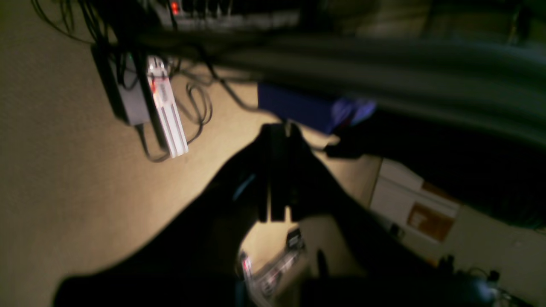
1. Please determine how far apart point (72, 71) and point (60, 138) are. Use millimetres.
~170 millimetres
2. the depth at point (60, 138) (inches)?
I'd estimate 22.7 inches.
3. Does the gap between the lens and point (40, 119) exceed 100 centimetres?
no
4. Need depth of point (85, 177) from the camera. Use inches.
25.4 inches or so.
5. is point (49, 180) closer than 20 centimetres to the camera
no
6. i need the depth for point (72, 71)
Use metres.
The depth is 0.547 metres.
